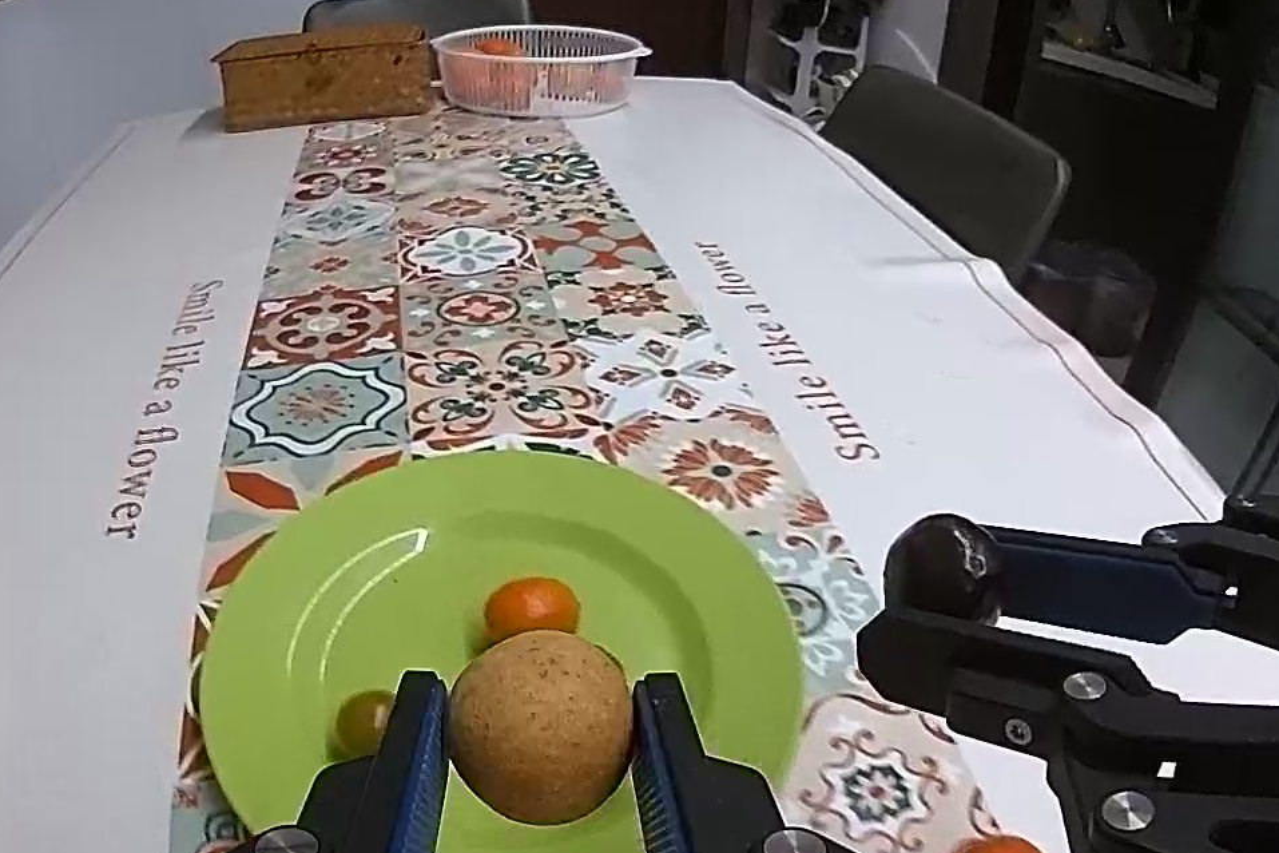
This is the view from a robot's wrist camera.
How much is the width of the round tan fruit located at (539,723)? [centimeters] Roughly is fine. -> ~3 centimeters
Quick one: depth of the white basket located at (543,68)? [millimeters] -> ~845 millimeters
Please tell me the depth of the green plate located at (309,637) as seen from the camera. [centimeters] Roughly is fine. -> ~31 centimeters
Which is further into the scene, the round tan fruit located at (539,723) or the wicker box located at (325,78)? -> the wicker box
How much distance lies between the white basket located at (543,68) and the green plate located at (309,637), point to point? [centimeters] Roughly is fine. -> ~76 centimeters
